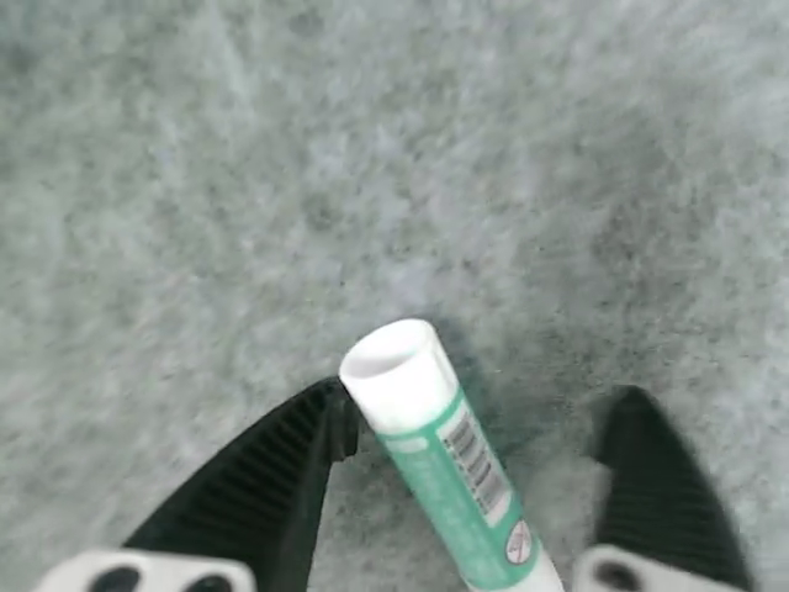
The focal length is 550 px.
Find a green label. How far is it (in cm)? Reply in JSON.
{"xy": [448, 463], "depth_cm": 10.9}
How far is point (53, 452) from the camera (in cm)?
10.9
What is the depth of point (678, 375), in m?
0.130
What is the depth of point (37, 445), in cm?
10.8
